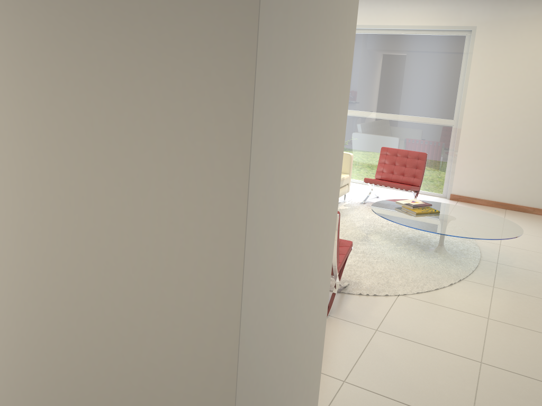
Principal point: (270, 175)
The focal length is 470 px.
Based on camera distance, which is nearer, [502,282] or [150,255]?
[150,255]

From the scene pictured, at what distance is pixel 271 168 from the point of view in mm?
1469

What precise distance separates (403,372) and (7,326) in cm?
223

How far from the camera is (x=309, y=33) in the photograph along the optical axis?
5.14 feet

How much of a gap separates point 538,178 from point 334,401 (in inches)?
228

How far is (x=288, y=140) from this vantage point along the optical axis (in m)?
1.55

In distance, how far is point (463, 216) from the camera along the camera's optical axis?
509 cm

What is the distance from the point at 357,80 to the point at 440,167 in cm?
202

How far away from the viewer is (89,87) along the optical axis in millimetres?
1606

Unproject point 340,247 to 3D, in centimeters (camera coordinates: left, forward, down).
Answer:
(-58, 394, 61)

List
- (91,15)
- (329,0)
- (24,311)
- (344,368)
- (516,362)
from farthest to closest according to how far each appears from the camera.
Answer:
1. (516,362)
2. (344,368)
3. (24,311)
4. (329,0)
5. (91,15)

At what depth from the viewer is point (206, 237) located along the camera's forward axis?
1.46 metres

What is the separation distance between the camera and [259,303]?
154 cm

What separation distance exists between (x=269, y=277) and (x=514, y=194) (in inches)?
264

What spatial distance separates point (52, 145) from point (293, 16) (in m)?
1.00

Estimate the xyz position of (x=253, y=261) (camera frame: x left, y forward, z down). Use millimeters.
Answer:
(54, 1463, 271)

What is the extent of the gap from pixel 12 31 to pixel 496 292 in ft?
13.6

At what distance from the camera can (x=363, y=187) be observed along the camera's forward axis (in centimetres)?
802

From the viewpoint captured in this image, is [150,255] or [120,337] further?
[120,337]

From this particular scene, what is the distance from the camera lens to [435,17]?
7305mm

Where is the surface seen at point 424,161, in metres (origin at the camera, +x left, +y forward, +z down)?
(-2.25, 6.87, -0.20)

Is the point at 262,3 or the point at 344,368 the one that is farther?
the point at 344,368

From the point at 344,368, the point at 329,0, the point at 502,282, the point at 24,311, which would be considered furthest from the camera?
the point at 502,282
